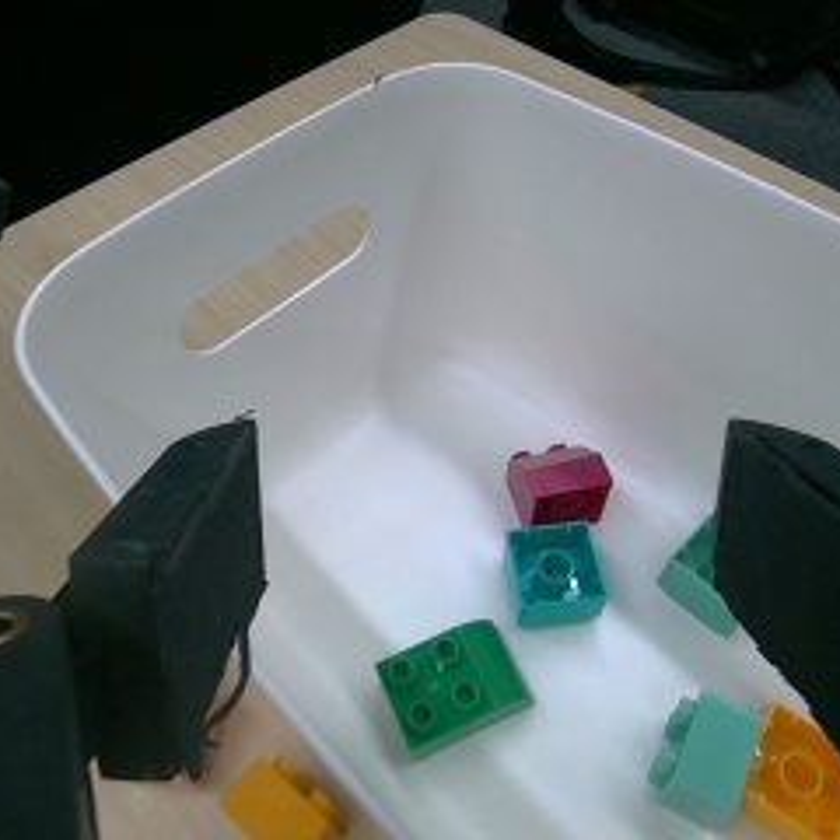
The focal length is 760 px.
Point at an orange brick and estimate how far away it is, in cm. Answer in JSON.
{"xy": [803, 771], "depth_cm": 23.5}
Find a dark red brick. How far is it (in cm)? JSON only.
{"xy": [558, 484], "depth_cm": 28.6}
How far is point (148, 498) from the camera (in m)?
0.076
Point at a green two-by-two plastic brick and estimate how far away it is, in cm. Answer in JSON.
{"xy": [453, 684], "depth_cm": 25.8}
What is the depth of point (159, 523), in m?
0.071
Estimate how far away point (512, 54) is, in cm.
53.5
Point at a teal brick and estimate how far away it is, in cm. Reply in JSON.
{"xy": [554, 572], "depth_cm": 28.7}
